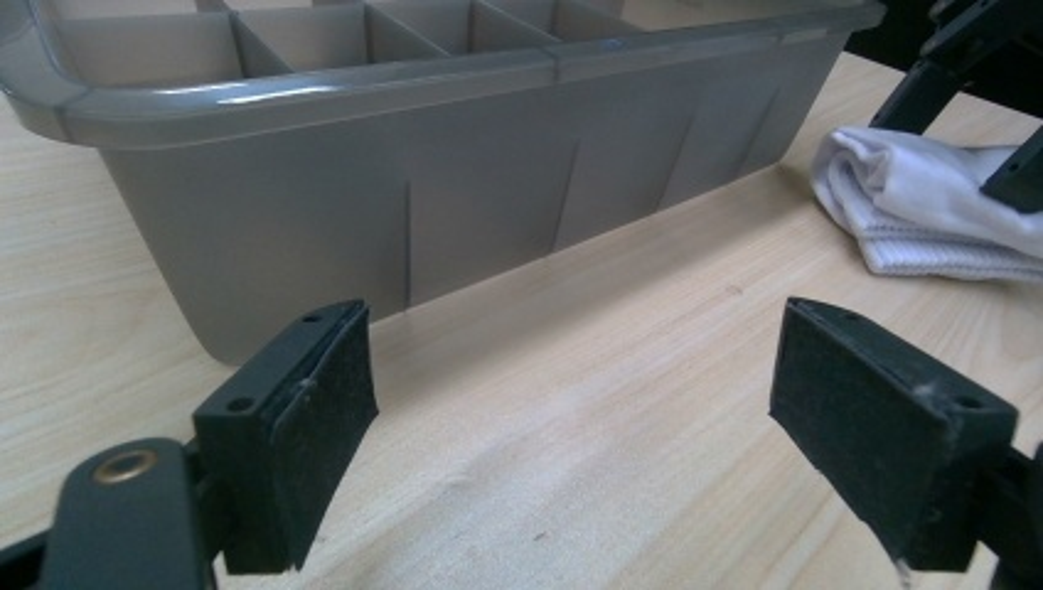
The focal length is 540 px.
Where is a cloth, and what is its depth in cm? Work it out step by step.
Position in the image: (896, 180)
Opposite edges: (924, 274), (932, 141)
Apparent size = √((932 - 924)² + (274 - 141)²) = 133 px
Physical size ≈ 5.4 cm
Depth = focal length · physical size / apparent size = 540 · 5.4 / 133 = 21.9 cm
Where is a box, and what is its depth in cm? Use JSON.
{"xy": [370, 148], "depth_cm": 12.2}
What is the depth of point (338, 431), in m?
0.083
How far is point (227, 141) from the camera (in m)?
0.103
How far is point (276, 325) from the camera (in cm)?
13.8
